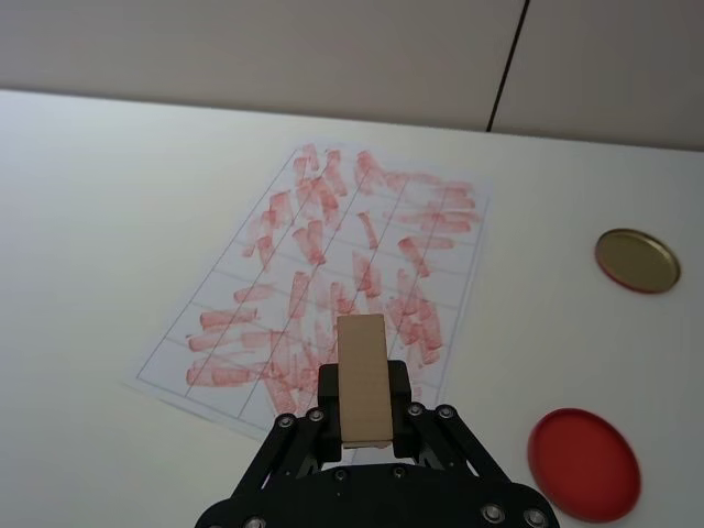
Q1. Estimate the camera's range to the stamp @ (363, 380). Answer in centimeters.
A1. Roughly 14.4 centimeters.

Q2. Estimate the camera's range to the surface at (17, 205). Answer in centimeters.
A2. Roughly 37.7 centimeters.

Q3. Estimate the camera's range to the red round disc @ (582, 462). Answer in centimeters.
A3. Roughly 25.6 centimeters.

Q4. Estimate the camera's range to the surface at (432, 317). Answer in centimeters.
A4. Roughly 31.7 centimeters.

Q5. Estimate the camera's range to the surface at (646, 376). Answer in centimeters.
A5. Roughly 29.2 centimeters.

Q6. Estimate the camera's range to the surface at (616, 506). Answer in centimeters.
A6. Roughly 24.3 centimeters.

